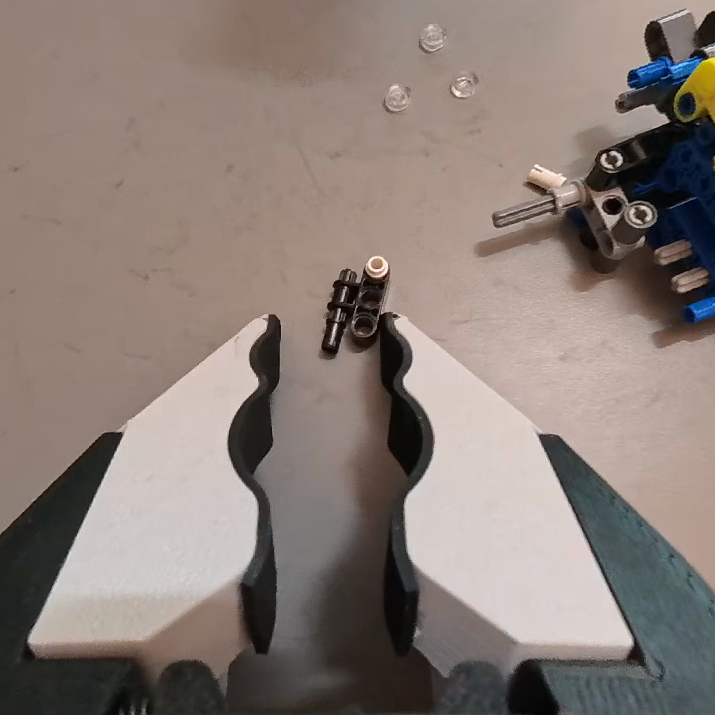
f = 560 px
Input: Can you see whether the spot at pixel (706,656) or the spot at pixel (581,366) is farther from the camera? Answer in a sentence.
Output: As for the spot at pixel (706,656) and the spot at pixel (581,366), the farther away is the spot at pixel (581,366).
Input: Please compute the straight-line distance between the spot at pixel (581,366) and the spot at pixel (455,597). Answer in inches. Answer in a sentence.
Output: From the spot at pixel (581,366) to the spot at pixel (455,597) it is 3.9 inches.
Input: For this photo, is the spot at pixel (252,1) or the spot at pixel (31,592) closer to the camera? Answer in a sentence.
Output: Between the spot at pixel (31,592) and the spot at pixel (252,1), the nearer to the camera turns out to be the spot at pixel (31,592).
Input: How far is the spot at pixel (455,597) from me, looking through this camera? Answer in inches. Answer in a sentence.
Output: The spot at pixel (455,597) appears at a camera distance of 2.6 inches.
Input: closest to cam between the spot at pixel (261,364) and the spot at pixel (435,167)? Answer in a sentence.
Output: Measured from the camera, the closer of the spot at pixel (261,364) and the spot at pixel (435,167) is the spot at pixel (261,364).
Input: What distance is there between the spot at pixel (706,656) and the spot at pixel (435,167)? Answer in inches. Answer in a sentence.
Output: A straight line from the spot at pixel (706,656) to the spot at pixel (435,167) would be 5.6 inches long.
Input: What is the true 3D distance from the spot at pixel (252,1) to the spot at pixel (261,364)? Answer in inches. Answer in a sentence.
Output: From the spot at pixel (252,1) to the spot at pixel (261,364) it is 5.9 inches.
